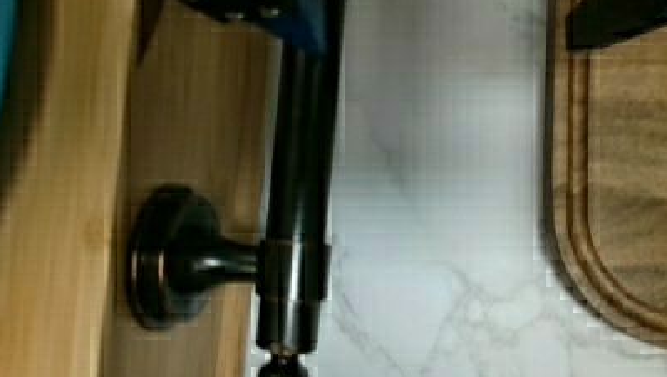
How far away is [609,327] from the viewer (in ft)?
0.769

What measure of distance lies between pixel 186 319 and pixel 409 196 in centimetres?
12.4

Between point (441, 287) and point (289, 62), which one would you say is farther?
point (441, 287)

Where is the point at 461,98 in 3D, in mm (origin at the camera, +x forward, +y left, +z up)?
(254, -63, 44)

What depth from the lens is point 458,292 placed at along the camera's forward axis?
0.248m

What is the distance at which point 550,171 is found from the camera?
233 mm

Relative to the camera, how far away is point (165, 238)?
16.3 cm

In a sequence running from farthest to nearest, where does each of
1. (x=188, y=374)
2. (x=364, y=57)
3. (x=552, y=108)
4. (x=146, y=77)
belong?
(x=364, y=57), (x=552, y=108), (x=188, y=374), (x=146, y=77)

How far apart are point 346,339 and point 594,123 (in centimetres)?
15.2

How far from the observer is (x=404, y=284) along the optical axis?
253 mm

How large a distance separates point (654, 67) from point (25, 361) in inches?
10.17

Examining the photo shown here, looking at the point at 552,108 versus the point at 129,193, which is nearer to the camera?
the point at 129,193

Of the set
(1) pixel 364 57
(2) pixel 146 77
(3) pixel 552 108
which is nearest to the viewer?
(2) pixel 146 77

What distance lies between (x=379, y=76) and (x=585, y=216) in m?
0.117

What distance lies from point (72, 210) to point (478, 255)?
17.7 centimetres

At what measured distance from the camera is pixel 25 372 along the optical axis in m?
0.142

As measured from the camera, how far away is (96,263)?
0.140 metres

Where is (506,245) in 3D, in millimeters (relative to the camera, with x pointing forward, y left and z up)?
(245, -82, -27)

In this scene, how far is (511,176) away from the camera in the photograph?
246 millimetres

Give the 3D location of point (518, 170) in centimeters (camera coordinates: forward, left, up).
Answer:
(24.6, -8.8, 0.9)

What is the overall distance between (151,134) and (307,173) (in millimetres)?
52

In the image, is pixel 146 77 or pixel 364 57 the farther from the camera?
pixel 364 57

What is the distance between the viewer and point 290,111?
0.175 m
